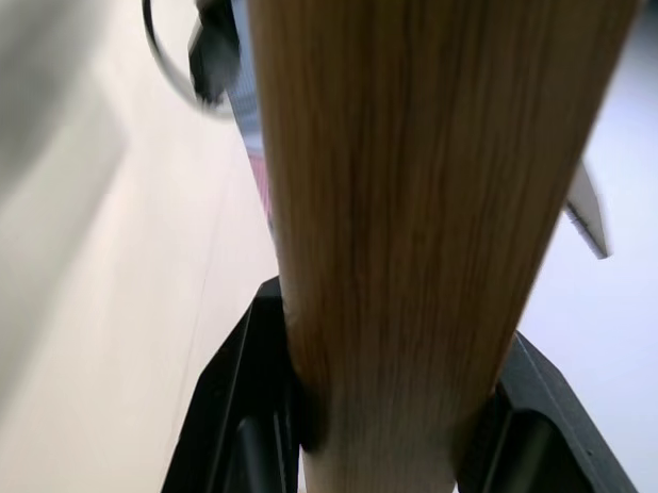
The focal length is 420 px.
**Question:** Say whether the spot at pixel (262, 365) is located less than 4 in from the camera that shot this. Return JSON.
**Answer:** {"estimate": true}

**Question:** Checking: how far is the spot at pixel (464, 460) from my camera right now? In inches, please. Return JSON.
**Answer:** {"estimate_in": 2.7}

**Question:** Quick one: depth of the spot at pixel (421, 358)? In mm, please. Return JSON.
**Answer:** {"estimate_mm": 58}

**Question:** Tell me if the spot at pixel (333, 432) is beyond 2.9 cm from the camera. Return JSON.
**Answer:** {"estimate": true}

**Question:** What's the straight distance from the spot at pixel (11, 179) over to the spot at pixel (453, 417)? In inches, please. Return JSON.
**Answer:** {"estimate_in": 11.2}

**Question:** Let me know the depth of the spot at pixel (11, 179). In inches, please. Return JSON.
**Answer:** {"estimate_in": 9.6}

